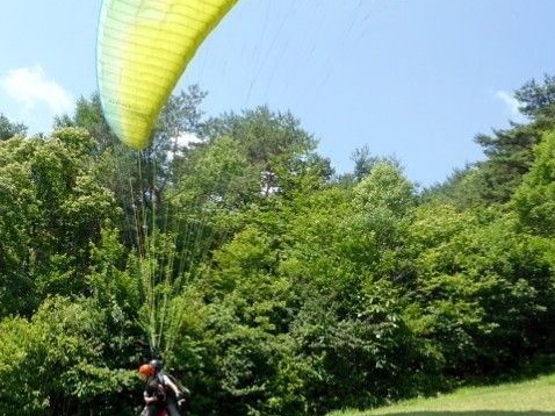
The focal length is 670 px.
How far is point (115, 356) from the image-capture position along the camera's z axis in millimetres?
12521

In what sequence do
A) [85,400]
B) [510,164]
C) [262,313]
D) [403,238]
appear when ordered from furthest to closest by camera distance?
[510,164]
[403,238]
[262,313]
[85,400]

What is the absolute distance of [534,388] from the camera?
14.1m

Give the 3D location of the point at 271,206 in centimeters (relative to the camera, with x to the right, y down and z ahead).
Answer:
(-23, -6, 2223)

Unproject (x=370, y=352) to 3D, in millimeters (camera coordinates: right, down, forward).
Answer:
(2083, 3263, 15342)

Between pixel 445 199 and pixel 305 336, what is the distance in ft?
74.8

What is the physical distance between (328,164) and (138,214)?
13.0 m

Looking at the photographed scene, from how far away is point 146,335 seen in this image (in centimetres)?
1276

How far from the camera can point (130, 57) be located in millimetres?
7085

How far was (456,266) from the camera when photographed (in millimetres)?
19073

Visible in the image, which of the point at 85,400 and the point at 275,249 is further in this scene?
the point at 275,249

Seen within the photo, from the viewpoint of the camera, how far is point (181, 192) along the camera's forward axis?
1948 cm

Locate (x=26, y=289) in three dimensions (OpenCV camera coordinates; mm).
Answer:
(-6181, 2020, 15846)

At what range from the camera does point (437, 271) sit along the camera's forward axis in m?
18.6

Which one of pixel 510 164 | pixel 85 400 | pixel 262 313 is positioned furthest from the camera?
pixel 510 164

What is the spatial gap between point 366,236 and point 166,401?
977cm

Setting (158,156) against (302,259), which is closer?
(302,259)

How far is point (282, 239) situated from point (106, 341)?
25.0 ft

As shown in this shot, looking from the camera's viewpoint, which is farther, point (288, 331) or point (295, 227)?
point (295, 227)

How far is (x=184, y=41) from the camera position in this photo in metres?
7.09

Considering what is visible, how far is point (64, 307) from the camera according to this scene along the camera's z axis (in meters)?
12.7

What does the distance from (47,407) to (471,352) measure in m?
11.2

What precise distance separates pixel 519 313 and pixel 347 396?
7639mm
